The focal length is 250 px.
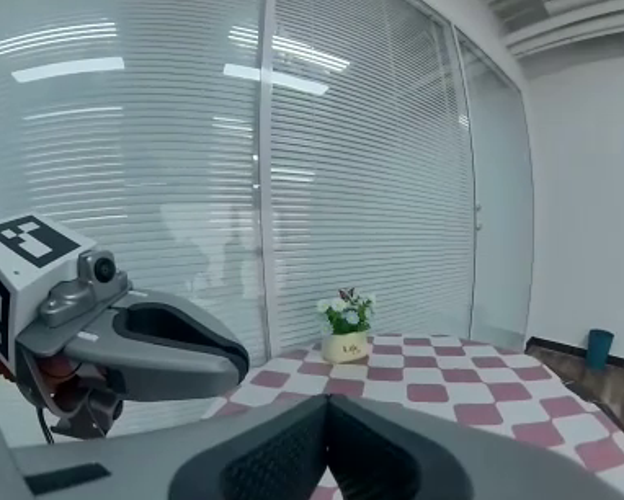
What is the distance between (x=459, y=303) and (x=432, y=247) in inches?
15.01

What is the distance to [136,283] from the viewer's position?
0.55 m

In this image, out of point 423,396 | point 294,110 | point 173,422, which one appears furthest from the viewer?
point 294,110

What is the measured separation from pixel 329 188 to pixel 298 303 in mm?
370

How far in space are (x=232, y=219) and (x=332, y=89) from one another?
22.09 inches

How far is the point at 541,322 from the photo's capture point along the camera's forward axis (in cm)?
161.2

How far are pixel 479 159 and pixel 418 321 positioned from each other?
0.98 m

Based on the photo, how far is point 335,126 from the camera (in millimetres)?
789

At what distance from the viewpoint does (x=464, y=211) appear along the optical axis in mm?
1112

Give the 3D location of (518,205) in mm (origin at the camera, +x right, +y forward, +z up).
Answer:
(1497, 1458, 372)

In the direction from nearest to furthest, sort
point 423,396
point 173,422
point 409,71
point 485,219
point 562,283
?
point 423,396 → point 173,422 → point 409,71 → point 485,219 → point 562,283

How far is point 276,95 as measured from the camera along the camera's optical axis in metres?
0.70

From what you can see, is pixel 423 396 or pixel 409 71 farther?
pixel 409 71

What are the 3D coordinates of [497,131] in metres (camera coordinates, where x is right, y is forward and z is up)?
(1.196, 1.314, 0.822)

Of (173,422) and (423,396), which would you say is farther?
(173,422)

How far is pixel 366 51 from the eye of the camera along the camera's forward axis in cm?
85.1

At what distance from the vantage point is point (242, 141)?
0.66 m

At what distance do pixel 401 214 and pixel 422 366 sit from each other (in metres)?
0.58

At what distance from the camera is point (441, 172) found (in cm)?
103.0

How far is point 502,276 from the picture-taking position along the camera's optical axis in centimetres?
133.5

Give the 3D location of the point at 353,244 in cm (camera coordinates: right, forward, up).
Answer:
(13.9, 81.7, 2.0)

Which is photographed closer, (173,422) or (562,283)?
(173,422)

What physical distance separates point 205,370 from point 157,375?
0.03 m
